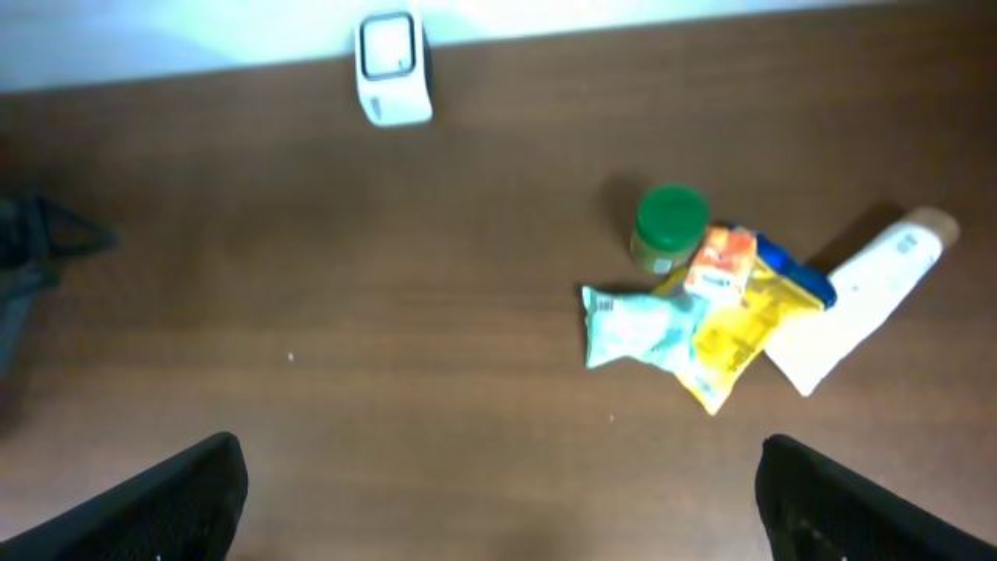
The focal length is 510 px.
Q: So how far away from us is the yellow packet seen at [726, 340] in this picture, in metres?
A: 0.485 m
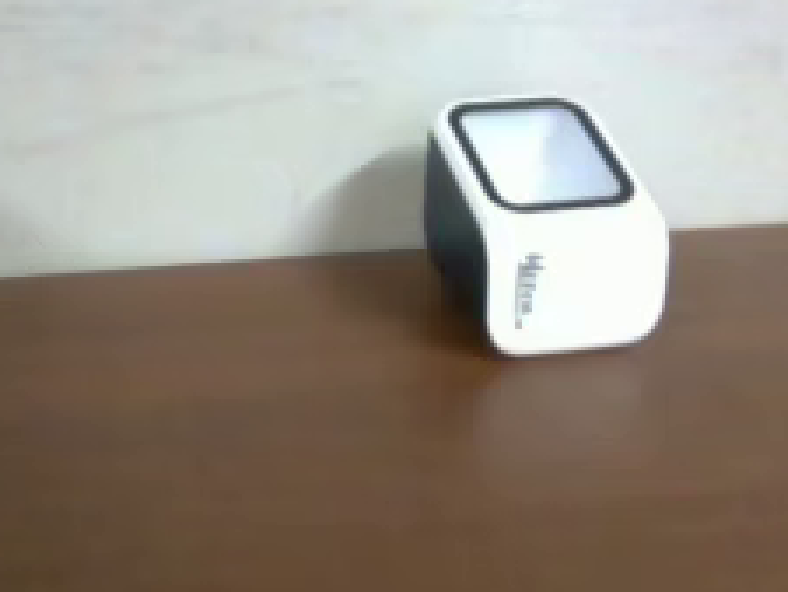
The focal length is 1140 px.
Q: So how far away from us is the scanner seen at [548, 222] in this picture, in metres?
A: 0.513 m
